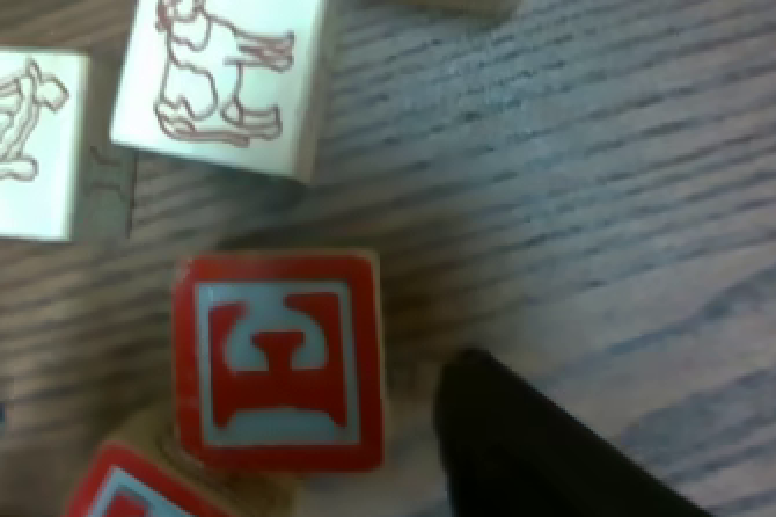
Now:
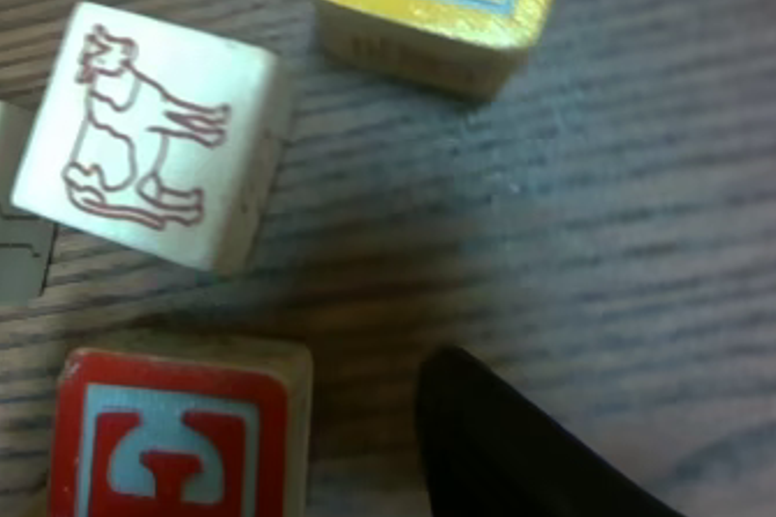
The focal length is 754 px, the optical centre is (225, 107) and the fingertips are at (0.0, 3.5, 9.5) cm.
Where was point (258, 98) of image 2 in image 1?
[316, 26]
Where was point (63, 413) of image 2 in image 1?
[179, 313]
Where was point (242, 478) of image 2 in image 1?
[341, 343]
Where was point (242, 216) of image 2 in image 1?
[309, 133]
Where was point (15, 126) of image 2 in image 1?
[101, 78]
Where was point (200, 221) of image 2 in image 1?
[279, 134]
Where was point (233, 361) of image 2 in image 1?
[321, 250]
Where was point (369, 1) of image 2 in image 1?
out of view
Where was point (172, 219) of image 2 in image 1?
[255, 136]
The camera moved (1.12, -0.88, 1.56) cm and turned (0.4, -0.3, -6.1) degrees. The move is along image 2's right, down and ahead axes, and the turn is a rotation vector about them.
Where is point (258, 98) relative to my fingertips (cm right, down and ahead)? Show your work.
Same point in image 1: (316, 26)
Lens distortion: small
Corrected for the turn = (316, 26) rotated by (-0.4, 0.3, 6.1) degrees = (328, 42)
Shift in x = 328 − 258 = 70 px
Pixels from centre = 328 − 225 = 103 px
Depth = (focal length × move right − pixels from centre × move ahead) / shift = (754 × 1.12 − 103 × 1.56) / 70 = (844.48 − 160.68) / 70 = 683.8 / 70 = 9.8 cm
Right of the camera = (x − centre x) × depth / focal length = (258 − 225) × 9.8 / 754 = 0.4 cm
Down from the camera = (y − centre y) × depth / focal length = (98 − 107) × 9.8 / 754 = -0.1 cm
Offset = (right, down, depth) − fingertips = (0.4, -0.1, 9.8) − (0.0, 3.5, 9.5) = (0.4, -3.6, 0.3) cm
Would closing now pinch that exact spot? no
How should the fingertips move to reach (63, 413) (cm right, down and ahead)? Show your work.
Same point in image 1: (179, 313)
Lens distortion: small
Corrected for the turn = (179, 313) rotated by (-0.4, 0.3, 6.1) degrees = (161, 313)
Shift in y = 313 − 413 = -100 px
Pixels from centre = 313 − 107 = 206 px
Depth = (focal length × move down − pixels from centre × move ahead) / shift = (754 × (-0.88) − 206 × 1.56) / (-100) = (-663.52 − 321.36) / (-100) = -984.88 / (-100) = 9.8 cm
Right of the camera = (x − centre x) × depth / focal length = (63 − 225) × 9.8 / 754 = -2.1 cm
Down from the camera = (y − centre y) × depth / focal length = (413 − 107) × 9.8 / 754 = 4.0 cm
Offset = (right, down, depth) − fingertips = (-2.1, 4.0, 9.8) − (0.0, 3.5, 9.5) = (-2.1, 0.5, 0.3) cm
Would closing now pinch that exact spot? maybe
